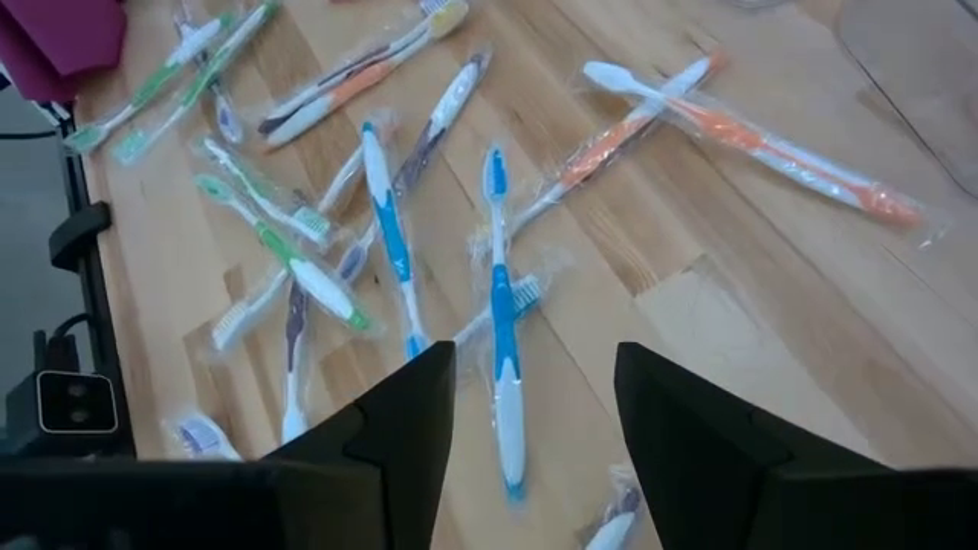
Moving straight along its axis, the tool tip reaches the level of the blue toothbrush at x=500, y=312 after 140 millimetres.
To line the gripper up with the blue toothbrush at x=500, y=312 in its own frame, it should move 5 millimetres to the left and 53 millimetres down.
